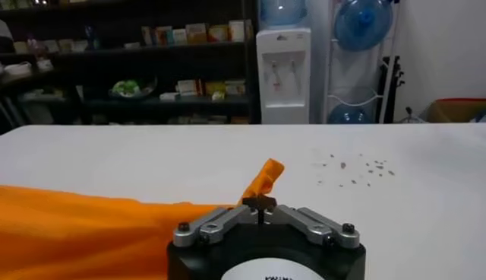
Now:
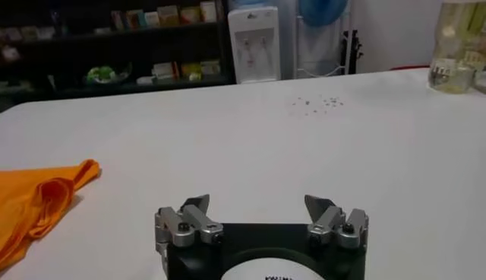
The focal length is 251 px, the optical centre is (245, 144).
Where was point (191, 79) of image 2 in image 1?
[214, 98]
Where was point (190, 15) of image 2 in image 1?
[218, 34]
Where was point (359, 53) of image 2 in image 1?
[400, 81]
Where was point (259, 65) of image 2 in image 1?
[286, 88]
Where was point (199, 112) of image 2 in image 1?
[202, 162]
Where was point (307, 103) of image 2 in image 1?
[342, 165]
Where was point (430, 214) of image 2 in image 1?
out of view
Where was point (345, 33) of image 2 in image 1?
[386, 58]
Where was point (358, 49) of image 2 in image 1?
[399, 77]
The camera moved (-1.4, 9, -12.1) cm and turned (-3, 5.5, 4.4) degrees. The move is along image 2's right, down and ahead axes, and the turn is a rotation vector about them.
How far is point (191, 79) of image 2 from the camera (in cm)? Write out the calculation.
In image 1: (214, 98)
Lens distortion: small
With the camera's turn undone = (214, 98) rotated by (3, -5.5, -4.4) degrees = (185, 87)
Shift in y = 87 - 79 = 8 px, too small to triangulate
Estimated depth ≈ 179.6 cm
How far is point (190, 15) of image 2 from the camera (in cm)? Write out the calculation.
In image 1: (218, 34)
Lens distortion: small
With the camera's turn undone = (218, 34) rotated by (3, -5.5, -4.4) degrees = (183, 19)
Shift in x = 183 - 190 = -7 px, too small to triangulate
Estimated depth ≈ 172.1 cm
